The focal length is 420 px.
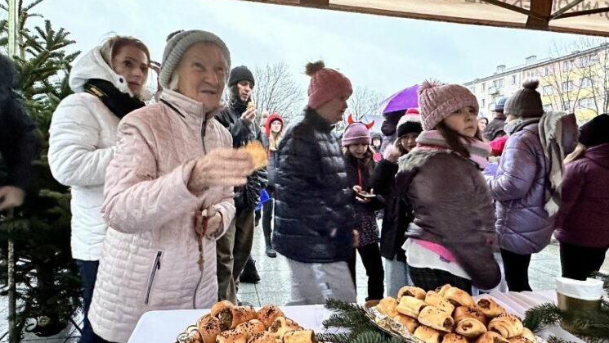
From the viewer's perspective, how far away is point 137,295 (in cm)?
118

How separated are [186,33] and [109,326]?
0.89m

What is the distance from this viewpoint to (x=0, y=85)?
1.75 m

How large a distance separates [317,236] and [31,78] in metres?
1.89

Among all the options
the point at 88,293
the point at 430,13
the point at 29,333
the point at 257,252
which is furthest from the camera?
the point at 257,252

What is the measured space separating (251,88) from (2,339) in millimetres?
1983

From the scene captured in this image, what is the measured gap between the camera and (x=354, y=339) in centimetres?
90

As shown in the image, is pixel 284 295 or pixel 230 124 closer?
pixel 230 124

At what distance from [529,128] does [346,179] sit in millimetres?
1269

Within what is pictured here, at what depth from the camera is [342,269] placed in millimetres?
2167

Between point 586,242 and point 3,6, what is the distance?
360 centimetres

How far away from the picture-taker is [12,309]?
6.79 feet

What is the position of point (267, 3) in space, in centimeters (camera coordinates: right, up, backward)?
(-16, 73, -185)

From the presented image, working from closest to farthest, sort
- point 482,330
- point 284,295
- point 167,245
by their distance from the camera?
point 482,330, point 167,245, point 284,295

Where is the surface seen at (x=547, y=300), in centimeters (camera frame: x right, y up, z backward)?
(79, -42, -137)

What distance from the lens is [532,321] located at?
106 centimetres

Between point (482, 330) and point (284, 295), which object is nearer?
point (482, 330)

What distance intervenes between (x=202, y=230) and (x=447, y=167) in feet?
3.38

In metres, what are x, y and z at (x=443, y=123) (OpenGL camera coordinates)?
(0.61, 0.21, -1.86)

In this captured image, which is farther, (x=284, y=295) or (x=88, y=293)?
(x=284, y=295)

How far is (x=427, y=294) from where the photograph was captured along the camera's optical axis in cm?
101

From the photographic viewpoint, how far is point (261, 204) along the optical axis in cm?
403

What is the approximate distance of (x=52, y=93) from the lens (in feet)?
8.25
